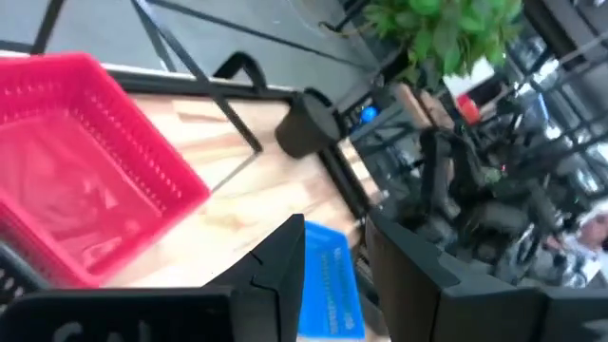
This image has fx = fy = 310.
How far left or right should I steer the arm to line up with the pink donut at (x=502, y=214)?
The camera can't see the pink donut from here.

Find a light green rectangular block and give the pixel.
I'd need a view that shows the light green rectangular block, and this one doesn't.

Where in the image do you see the red basket, and how far from the camera (in m)?
(x=76, y=161), 0.258 meters

